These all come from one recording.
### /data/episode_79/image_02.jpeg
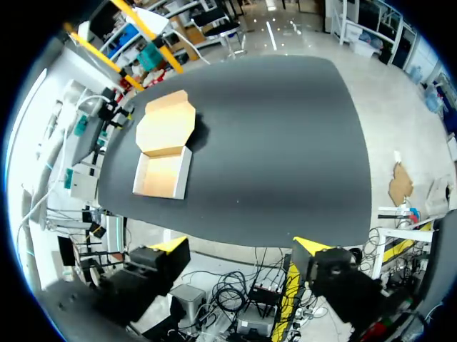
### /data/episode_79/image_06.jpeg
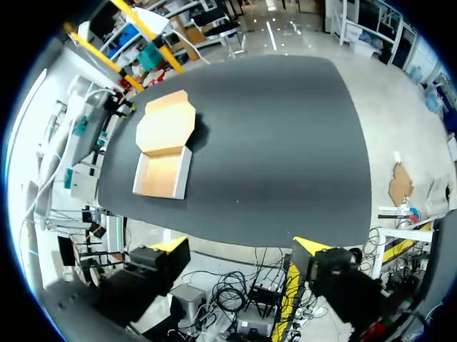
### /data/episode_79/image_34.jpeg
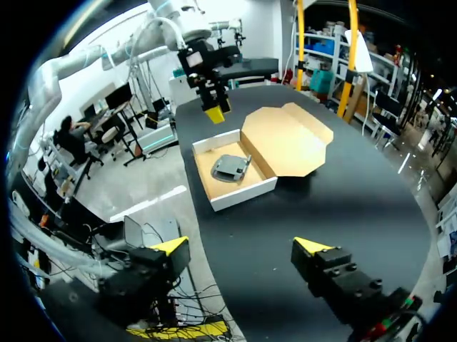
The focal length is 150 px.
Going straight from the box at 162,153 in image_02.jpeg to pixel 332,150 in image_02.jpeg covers 492 millimetres.
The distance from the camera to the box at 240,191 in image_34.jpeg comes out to 286 millimetres.
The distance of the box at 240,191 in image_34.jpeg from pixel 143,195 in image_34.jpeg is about 1403 millimetres.
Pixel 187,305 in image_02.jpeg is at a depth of 744 millimetres.
